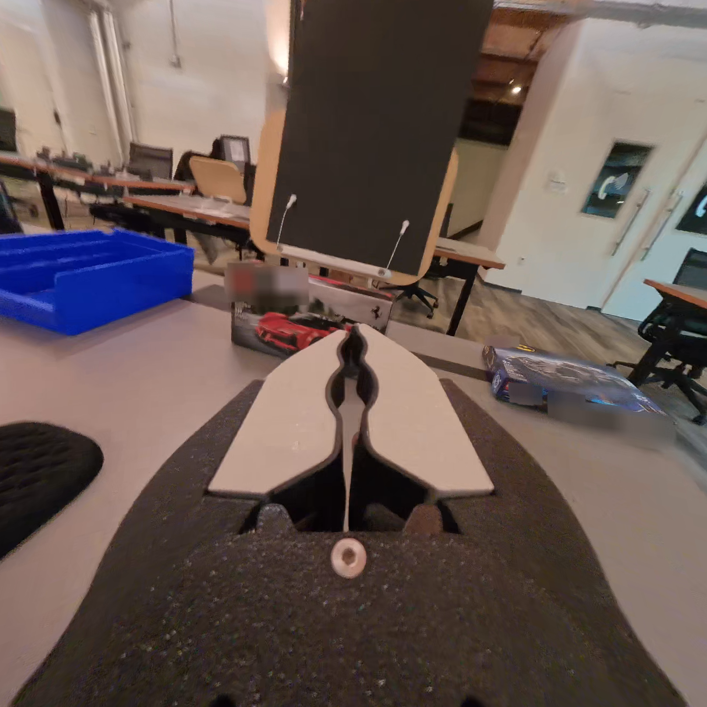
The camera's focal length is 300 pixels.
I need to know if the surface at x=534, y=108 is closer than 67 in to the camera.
No.
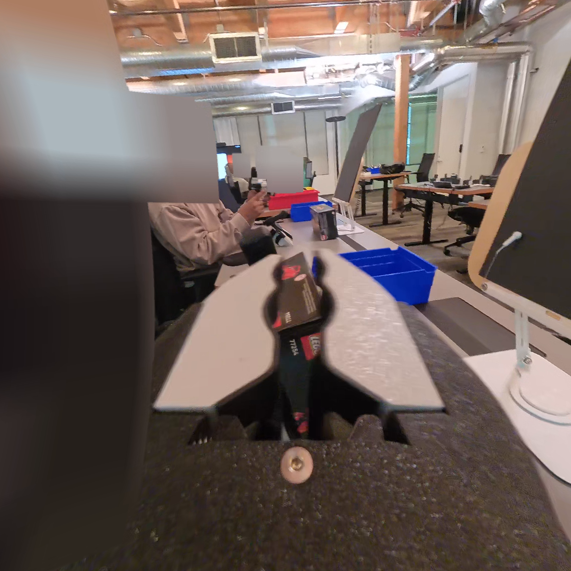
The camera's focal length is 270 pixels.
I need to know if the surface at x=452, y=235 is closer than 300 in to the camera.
Yes.
